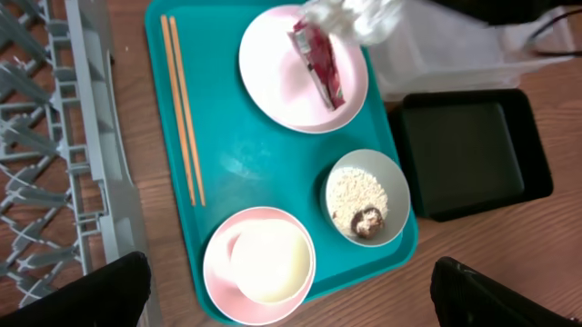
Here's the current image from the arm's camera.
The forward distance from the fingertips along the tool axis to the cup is 7.2 inches.
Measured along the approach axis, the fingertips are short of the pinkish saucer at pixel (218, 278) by 6.0 inches.
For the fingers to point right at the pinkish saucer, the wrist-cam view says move down.
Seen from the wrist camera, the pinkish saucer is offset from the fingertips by 3.0 inches left.
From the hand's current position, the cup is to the left.
